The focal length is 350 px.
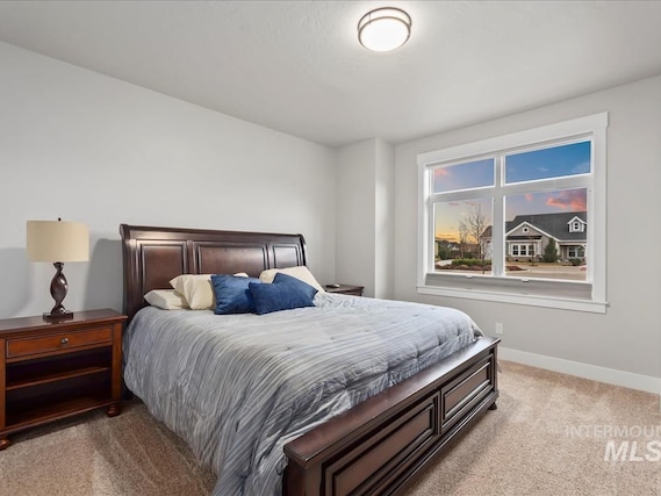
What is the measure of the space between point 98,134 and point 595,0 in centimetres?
365

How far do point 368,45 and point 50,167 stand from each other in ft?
8.35

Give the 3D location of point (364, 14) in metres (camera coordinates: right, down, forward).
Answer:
(0.21, -1.43, 2.14)

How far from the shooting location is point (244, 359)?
1.65 meters

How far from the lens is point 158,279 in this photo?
10.0ft

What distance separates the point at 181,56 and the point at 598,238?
153 inches

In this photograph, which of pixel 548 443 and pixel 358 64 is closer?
pixel 548 443

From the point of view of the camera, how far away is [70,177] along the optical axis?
281cm

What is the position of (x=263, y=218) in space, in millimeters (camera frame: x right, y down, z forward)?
(-792, -343, 4137)

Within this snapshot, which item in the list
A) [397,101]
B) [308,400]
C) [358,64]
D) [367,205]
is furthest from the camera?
[367,205]

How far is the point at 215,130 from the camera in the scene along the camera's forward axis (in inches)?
146

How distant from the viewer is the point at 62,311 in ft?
8.25

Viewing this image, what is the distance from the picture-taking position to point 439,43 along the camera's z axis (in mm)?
2445

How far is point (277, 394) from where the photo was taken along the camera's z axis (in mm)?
1415

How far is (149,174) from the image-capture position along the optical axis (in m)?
3.23

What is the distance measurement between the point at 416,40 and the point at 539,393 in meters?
2.93

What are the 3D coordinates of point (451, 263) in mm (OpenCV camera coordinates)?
(1520, 189, 4355)

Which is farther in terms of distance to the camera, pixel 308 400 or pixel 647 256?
pixel 647 256

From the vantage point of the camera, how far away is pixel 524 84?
301cm

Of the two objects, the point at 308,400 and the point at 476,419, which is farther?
the point at 476,419

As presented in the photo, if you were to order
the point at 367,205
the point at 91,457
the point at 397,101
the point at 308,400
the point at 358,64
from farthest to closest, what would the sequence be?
the point at 367,205, the point at 397,101, the point at 358,64, the point at 91,457, the point at 308,400

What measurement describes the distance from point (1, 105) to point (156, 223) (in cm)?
131

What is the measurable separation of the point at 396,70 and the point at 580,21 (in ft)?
4.02
